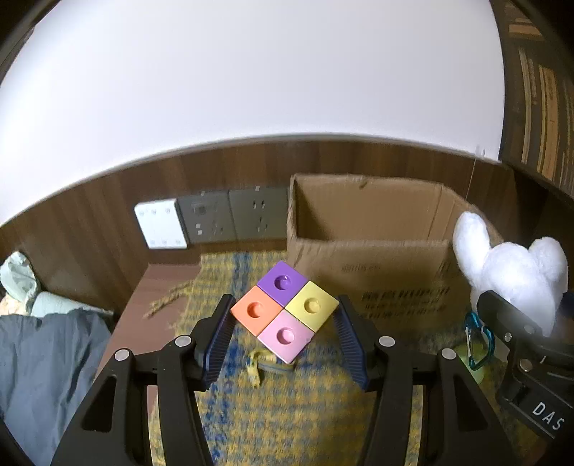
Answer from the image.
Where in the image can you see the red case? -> red case not visible
How far away does the open cardboard box at pixel (377, 265) sit from the point where this was shot (centimeters)? -> 16.9
Please report the distance between the lens and the spot at (213, 62). Give it in centimeters. -> 22.9
How far is it from the spot at (352, 393) over to the spot at (373, 245) (centimeters)? -> 16.3
Point to a yellow-and-blue woven cloth. -> (305, 405)
